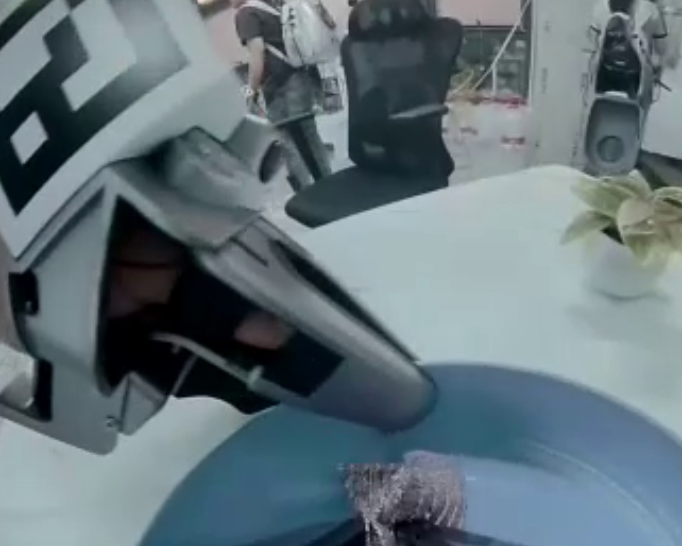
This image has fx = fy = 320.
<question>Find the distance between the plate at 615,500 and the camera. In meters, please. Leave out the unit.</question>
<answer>0.076</answer>
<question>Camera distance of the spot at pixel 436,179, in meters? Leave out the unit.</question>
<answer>1.200</answer>
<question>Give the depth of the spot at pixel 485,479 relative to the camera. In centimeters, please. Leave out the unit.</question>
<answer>10.5</answer>
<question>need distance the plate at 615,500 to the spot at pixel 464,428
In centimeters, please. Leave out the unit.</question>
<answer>7.2</answer>
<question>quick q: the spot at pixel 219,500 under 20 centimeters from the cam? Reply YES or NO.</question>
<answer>YES</answer>
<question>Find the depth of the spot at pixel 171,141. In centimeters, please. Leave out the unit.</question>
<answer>8.1</answer>
